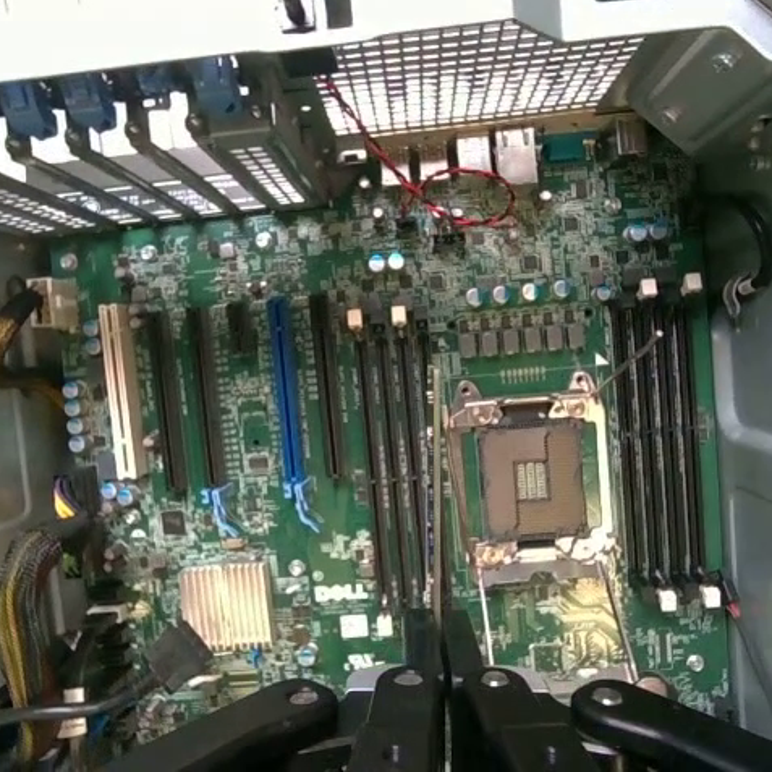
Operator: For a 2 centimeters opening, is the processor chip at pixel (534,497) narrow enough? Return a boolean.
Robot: false
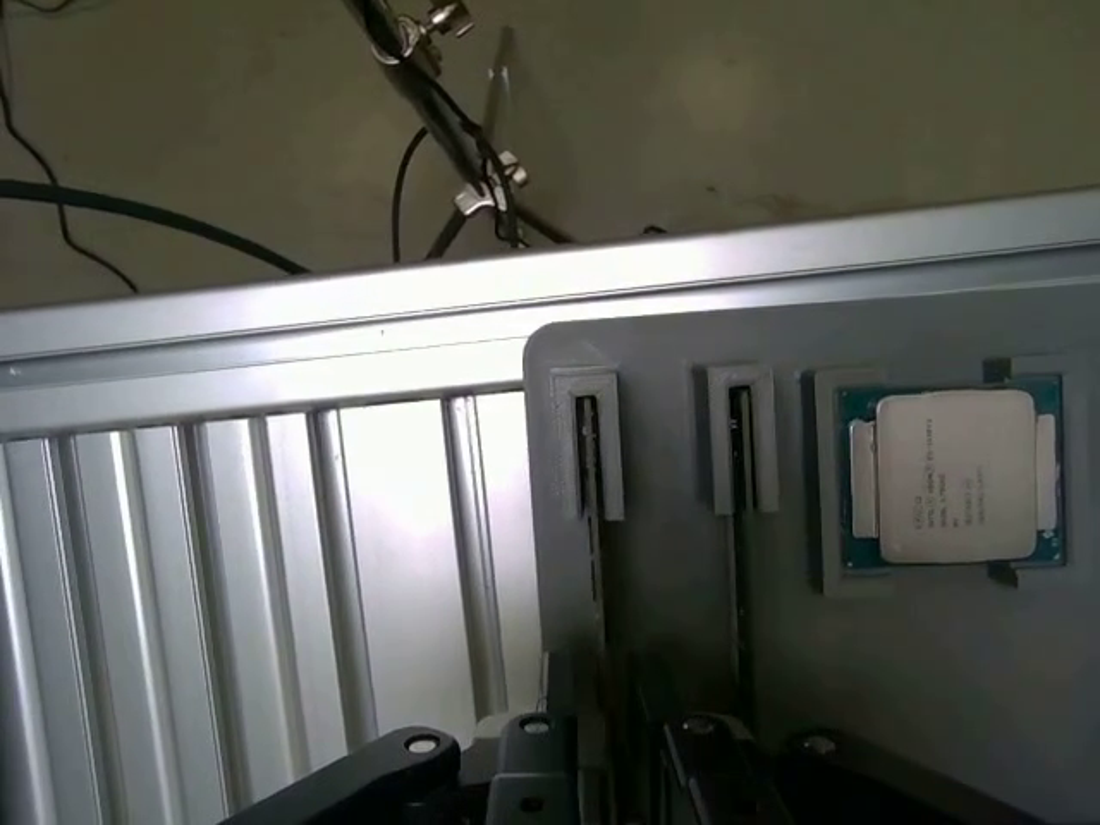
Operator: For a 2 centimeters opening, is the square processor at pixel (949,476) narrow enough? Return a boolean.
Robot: false
